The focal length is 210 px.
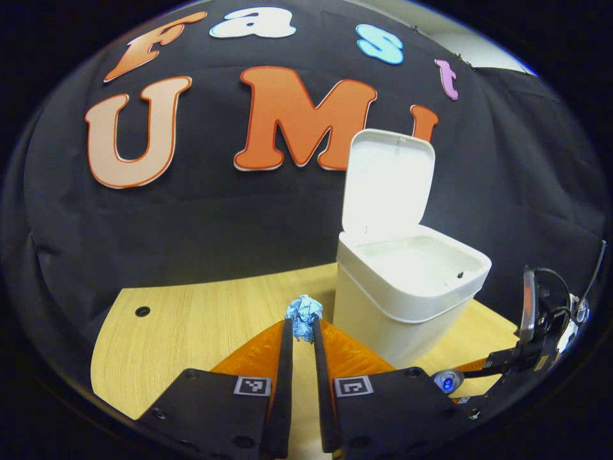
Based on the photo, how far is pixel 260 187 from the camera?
1.724 ft

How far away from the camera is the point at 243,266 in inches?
24.66

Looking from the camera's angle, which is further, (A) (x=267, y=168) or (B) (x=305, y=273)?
(B) (x=305, y=273)

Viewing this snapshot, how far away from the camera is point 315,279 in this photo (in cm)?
65.3

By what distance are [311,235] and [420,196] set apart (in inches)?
14.48

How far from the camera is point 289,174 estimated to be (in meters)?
0.532

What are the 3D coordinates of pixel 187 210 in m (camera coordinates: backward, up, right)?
(-0.487, 0.062, -0.323)

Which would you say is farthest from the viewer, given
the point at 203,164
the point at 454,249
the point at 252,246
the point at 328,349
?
the point at 252,246

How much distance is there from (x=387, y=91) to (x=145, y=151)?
28.09 inches

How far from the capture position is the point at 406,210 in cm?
38.7

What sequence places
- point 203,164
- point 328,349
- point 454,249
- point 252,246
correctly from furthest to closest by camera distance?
point 252,246 > point 203,164 > point 454,249 > point 328,349

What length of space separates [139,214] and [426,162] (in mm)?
719

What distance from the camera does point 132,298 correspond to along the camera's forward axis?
1.443 ft

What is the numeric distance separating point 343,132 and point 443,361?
2.320ft

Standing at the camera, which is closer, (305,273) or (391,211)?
(391,211)

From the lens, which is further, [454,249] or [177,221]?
[177,221]

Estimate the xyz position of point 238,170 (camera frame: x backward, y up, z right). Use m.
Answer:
(-0.479, 0.172, -0.172)

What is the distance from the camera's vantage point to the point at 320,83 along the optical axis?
0.404 metres

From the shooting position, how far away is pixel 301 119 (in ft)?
1.482

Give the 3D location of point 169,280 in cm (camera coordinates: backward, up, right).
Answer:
(-54.8, -18.7, -45.3)

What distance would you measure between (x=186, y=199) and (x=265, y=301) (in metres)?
0.387

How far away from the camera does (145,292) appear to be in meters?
0.485

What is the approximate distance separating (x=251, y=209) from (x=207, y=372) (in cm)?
51.7
